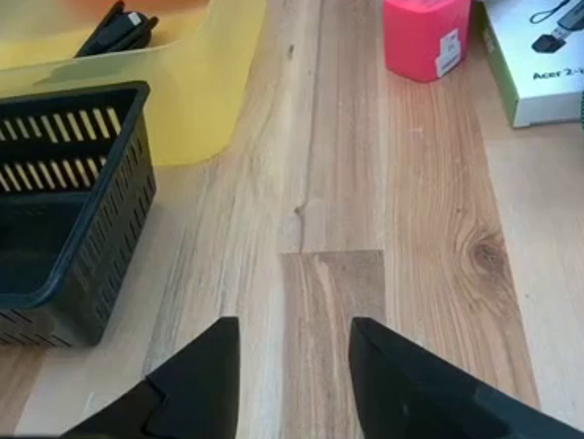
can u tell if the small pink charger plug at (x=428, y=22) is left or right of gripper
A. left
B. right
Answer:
B
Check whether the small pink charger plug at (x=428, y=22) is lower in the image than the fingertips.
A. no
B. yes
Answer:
A
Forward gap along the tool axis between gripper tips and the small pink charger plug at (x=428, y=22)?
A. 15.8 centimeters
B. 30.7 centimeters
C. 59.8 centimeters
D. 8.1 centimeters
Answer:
A
